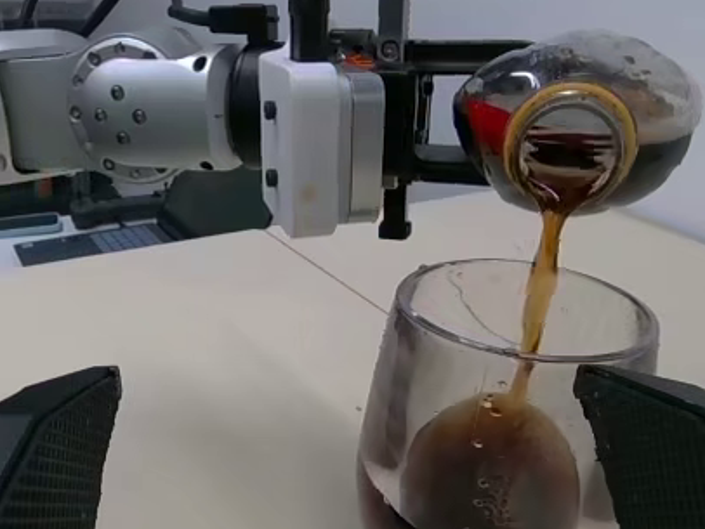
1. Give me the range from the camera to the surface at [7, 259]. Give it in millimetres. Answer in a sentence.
It's roughly 959 millimeters from the lens.
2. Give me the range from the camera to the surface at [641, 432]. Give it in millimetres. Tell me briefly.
Looks like 90 millimeters.
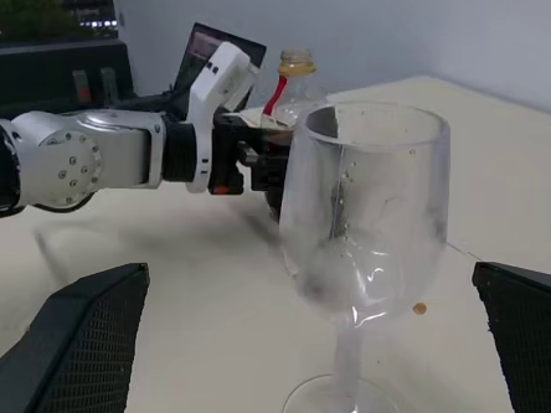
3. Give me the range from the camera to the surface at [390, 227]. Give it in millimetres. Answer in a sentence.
It's roughly 177 millimeters from the lens.
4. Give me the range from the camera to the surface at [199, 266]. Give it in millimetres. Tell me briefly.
Looks like 410 millimeters.
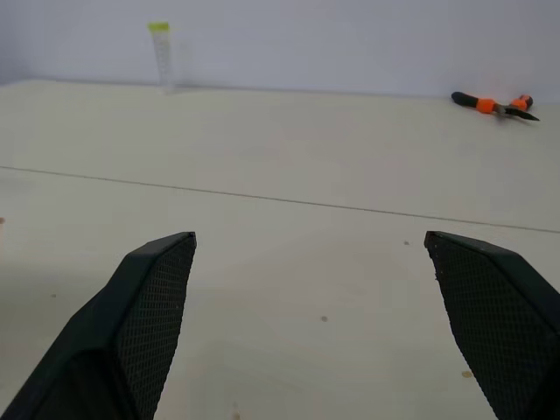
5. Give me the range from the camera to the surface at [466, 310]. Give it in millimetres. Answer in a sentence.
It's roughly 82 millimeters from the lens.
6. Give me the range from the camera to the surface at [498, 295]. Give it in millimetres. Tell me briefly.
Looks like 71 millimeters.
